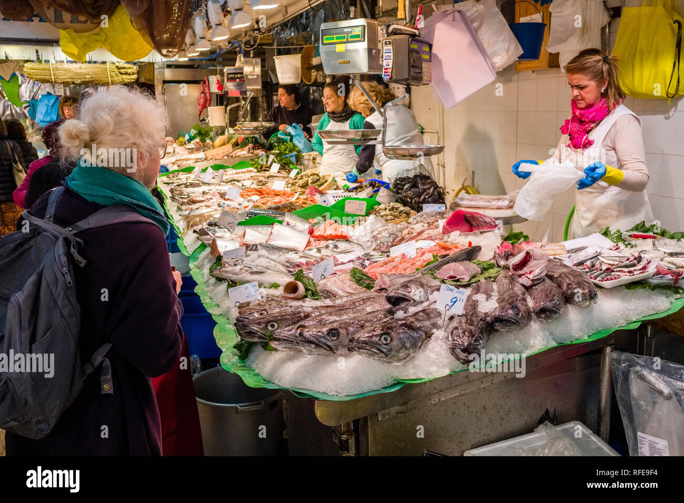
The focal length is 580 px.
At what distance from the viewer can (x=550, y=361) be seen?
8.16 feet

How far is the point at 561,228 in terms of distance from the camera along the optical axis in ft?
17.7

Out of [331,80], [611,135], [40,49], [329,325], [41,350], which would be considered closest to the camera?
[41,350]

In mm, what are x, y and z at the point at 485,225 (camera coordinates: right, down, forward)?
(886, -161, 3568)

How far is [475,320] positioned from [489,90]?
4635mm

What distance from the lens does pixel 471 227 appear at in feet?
11.8

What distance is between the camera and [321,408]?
2.05 meters

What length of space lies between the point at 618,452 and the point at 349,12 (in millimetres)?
5189

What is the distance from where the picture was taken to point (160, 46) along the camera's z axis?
6.04 meters

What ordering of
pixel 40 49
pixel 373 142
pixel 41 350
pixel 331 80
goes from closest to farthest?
pixel 41 350 → pixel 373 142 → pixel 331 80 → pixel 40 49

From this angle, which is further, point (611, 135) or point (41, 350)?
point (611, 135)

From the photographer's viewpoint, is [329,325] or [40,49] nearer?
[329,325]

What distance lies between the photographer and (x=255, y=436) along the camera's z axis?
3043 millimetres

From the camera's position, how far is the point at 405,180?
4867 mm

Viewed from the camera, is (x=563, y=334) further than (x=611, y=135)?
No

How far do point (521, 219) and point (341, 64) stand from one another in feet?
5.51

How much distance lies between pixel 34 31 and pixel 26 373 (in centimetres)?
787

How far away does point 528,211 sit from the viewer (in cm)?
346

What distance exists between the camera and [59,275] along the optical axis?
1823 millimetres

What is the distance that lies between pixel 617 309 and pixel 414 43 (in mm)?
2244

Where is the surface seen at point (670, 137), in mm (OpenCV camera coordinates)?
(2332, -814, 4105)

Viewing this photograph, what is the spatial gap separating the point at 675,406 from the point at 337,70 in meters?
2.97
